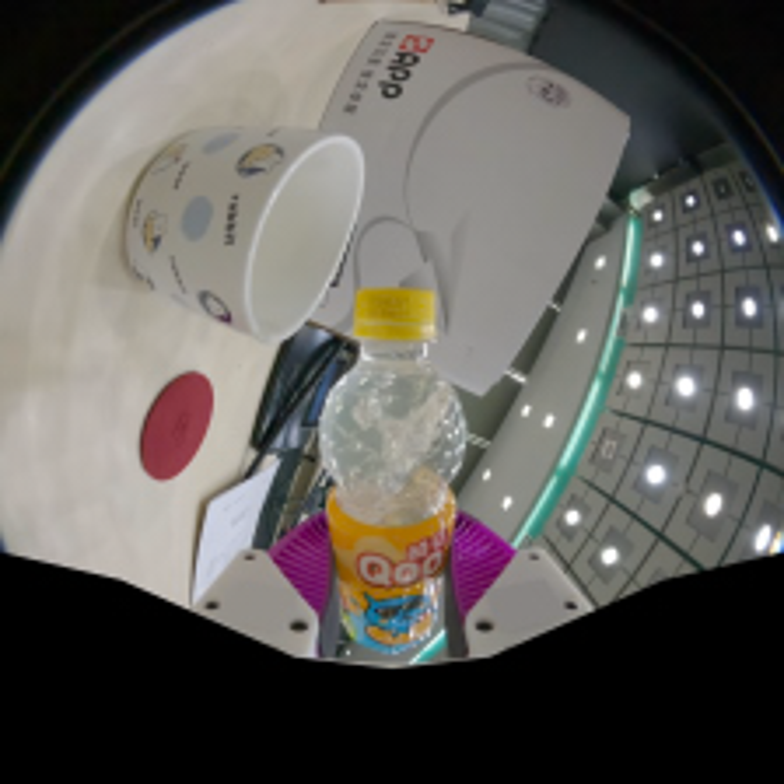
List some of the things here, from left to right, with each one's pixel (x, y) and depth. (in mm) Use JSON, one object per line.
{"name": "red round coaster", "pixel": [176, 421], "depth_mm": 180}
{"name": "white paper sheet", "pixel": [229, 530], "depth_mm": 344}
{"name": "white paper cup", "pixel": [243, 229], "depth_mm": 68}
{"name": "black plastic object", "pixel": [285, 418], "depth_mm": 364}

